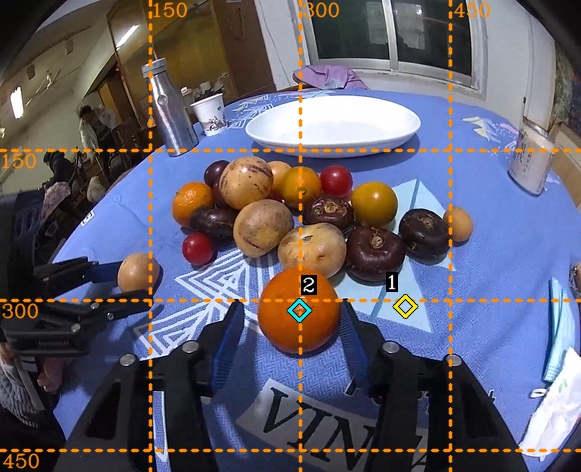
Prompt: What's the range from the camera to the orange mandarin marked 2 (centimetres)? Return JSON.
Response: {"answer_cm": 10.3}

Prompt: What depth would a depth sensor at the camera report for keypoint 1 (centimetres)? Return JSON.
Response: {"answer_cm": 12.8}

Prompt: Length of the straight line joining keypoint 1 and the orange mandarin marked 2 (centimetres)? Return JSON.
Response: {"answer_cm": 7.4}

